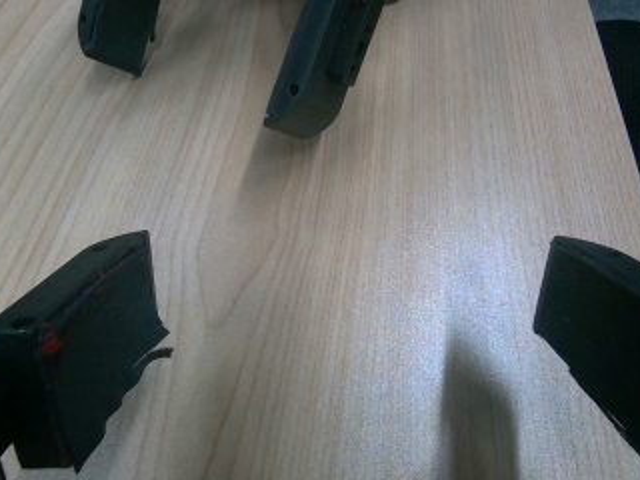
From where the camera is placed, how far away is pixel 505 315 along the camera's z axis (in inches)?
4.80

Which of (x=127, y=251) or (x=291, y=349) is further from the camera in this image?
(x=291, y=349)

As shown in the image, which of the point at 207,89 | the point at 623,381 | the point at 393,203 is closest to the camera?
the point at 623,381

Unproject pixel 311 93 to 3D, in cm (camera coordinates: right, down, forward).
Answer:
(-0.2, -3.8, 11.2)

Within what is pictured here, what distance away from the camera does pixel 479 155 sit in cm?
14.9

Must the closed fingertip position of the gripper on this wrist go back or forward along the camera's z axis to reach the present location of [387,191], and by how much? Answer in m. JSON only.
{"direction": "forward", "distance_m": 0.027}

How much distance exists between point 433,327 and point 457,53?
0.378 feet

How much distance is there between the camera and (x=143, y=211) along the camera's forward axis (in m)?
0.14

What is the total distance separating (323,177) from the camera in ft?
0.47

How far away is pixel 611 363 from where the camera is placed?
7.6 centimetres

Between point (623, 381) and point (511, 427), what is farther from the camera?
point (511, 427)

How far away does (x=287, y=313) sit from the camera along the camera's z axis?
0.12 m

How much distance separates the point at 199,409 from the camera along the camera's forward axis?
0.11 m

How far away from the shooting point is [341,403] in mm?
109

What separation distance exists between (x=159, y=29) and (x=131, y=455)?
0.529ft

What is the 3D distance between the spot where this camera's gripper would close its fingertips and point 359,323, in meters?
0.02

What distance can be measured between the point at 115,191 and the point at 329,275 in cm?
7.5

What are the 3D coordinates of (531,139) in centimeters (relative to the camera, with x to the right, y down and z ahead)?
(7.4, -3.5, 15.4)

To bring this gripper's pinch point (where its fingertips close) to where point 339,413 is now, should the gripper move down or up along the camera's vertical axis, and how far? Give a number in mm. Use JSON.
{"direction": "down", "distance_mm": 35}

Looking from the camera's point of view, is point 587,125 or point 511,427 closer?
point 511,427

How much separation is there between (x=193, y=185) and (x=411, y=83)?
0.296 ft

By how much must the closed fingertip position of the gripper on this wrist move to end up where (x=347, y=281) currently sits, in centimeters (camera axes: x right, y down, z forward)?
(0.2, 0.4, 1.2)

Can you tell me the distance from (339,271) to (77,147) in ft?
0.33

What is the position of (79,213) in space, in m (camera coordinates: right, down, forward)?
(-0.076, -0.009, 0.134)

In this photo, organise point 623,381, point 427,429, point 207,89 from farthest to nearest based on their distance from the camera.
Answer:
point 207,89
point 427,429
point 623,381

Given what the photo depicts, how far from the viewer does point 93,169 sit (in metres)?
0.14

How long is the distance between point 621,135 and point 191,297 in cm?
15.6
